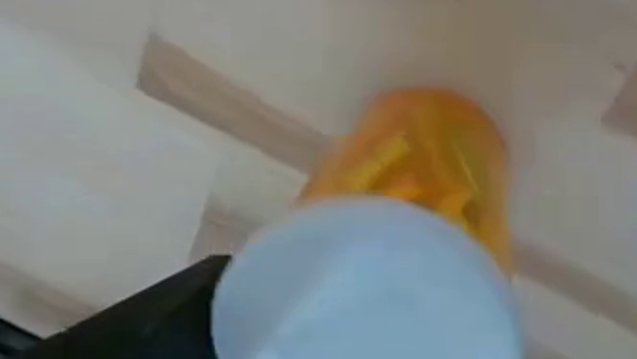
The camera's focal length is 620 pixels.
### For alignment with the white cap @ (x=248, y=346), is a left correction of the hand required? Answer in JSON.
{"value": true}

